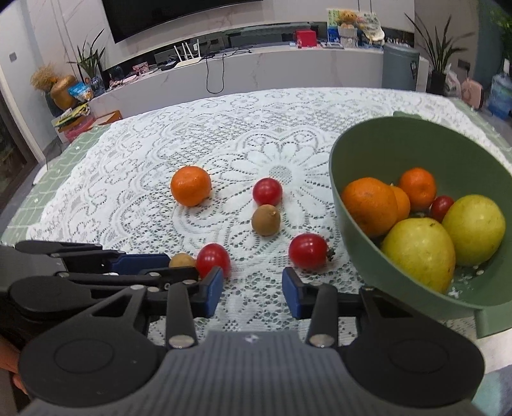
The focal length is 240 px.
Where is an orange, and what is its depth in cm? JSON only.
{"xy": [370, 201], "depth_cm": 15.3}
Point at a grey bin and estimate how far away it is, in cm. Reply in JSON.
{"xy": [400, 62], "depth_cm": 103.6}
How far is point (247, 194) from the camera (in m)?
0.272
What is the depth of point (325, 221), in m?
0.227
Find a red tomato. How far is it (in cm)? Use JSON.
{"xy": [267, 191], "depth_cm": 23.8}
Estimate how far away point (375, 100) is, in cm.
40.2
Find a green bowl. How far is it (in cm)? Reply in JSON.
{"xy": [381, 149], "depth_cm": 20.8}
